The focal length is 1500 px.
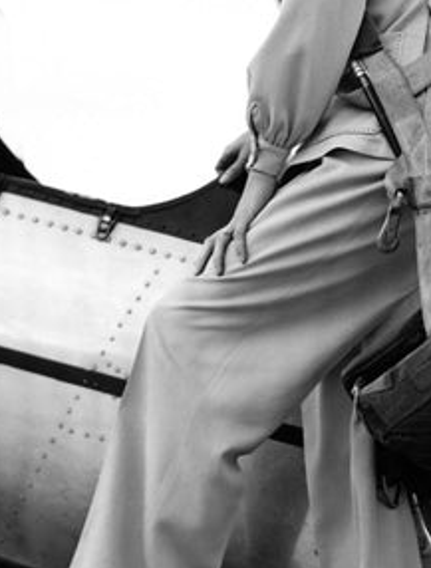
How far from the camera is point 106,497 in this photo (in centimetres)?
272

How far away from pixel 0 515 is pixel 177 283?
706mm

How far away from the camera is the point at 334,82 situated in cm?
275

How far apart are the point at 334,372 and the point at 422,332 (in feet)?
1.02

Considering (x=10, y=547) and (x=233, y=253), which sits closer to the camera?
(x=233, y=253)

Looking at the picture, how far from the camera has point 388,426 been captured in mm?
2600

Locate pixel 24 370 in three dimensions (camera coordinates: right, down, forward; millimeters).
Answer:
(-409, 185, 3262)

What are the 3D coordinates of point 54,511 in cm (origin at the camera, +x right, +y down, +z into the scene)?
(-34, 48, 322)

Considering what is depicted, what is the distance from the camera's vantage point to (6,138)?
12.8 feet

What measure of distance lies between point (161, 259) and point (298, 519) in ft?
2.13

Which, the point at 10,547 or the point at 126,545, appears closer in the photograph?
the point at 126,545

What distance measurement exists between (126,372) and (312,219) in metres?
0.66

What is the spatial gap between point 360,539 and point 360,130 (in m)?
0.75

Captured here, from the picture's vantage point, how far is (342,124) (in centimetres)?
280

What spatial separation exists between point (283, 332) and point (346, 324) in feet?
0.39

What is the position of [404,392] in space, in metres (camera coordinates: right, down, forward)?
(0.32, 0.19, 2.57)

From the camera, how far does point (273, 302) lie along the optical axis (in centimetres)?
273

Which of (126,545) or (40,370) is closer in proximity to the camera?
(126,545)

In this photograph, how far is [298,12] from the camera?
107 inches

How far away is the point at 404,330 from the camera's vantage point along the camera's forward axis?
2.65m

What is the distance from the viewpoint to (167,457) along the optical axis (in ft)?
8.87
